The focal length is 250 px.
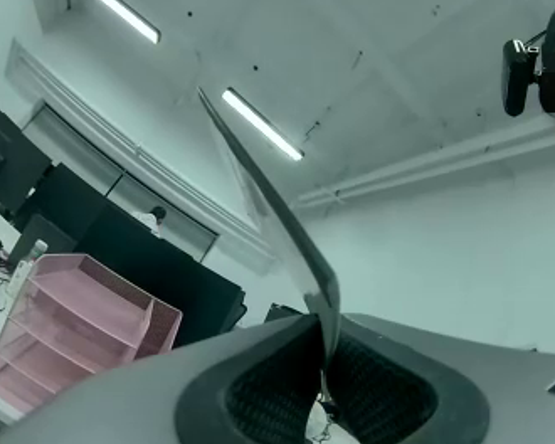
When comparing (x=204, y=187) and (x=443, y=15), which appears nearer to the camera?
(x=443, y=15)

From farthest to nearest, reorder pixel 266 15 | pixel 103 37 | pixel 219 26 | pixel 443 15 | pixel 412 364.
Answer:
pixel 103 37
pixel 219 26
pixel 266 15
pixel 443 15
pixel 412 364

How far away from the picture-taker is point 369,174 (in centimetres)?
275.7

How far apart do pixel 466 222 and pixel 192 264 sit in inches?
83.03

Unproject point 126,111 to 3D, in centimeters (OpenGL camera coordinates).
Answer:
(-210.1, 144.1, -308.8)

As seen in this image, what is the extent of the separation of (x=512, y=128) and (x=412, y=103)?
38.39 inches

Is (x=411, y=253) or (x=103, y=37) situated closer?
(x=411, y=253)

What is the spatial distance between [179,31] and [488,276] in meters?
4.103

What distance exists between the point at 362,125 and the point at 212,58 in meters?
2.045

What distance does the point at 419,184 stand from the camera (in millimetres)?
2457

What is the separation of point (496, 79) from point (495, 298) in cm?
175.0

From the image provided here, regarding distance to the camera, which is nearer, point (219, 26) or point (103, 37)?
point (219, 26)

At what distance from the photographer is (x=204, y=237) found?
3965mm

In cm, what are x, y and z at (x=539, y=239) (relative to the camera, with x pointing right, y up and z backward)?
(177.6, -18.0, -121.8)

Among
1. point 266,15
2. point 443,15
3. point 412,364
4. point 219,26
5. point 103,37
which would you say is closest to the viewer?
point 412,364

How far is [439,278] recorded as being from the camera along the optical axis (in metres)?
1.810

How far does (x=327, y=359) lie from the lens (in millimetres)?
98

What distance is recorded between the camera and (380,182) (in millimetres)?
2649

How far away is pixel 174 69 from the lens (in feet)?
10.209

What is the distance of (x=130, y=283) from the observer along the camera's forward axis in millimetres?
661

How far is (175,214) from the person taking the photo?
380.0cm

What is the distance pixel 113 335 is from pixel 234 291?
0.495 meters

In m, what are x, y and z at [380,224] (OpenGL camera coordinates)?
(1.144, -0.044, -2.675)
